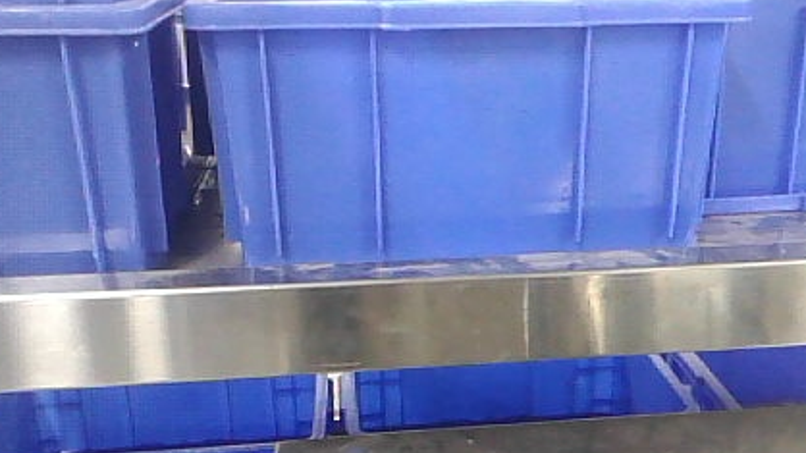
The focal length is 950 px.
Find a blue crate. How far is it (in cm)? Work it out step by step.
Position in the image: (394, 128)
Opposite edges: (213, 119), (712, 119)
Size in pixels = 712 − 213 = 499 px
True size ≈ 32.6 cm
Depth = focal length × true size / size in pixels = 950 × 32.6 / 499 = 62.1 cm
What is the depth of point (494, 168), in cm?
62.4
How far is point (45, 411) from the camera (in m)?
1.409
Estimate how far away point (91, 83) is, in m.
0.566
